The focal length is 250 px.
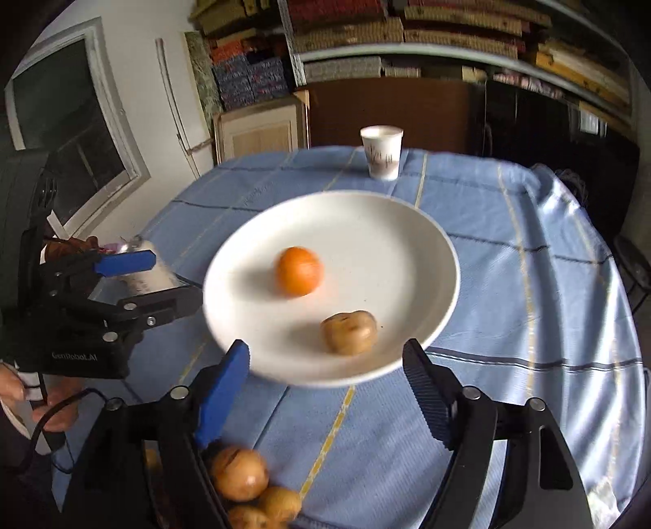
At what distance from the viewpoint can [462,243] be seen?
0.911ft

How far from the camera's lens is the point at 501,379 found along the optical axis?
0.16m

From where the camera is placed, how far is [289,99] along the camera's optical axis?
1079 millimetres

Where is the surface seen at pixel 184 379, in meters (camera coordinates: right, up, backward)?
(-0.144, -0.103, -0.209)

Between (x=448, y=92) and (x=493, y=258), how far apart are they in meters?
1.04

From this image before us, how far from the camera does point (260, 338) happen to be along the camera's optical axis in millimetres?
217

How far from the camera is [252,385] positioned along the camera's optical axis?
200 mm

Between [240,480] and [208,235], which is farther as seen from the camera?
[208,235]

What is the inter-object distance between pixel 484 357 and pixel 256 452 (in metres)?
0.20

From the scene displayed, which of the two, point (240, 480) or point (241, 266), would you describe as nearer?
point (240, 480)

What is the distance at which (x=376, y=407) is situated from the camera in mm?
174

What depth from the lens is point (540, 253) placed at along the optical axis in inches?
9.32

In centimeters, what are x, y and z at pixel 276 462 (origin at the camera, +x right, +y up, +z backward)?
(-3.9, -14.1, -15.2)

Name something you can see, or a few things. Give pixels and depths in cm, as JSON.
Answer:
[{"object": "brown fruit", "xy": [349, 332], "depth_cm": 17.7}]

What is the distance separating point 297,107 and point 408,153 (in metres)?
0.91

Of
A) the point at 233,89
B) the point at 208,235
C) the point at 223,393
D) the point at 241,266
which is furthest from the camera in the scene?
the point at 233,89

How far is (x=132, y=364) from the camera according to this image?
226 millimetres
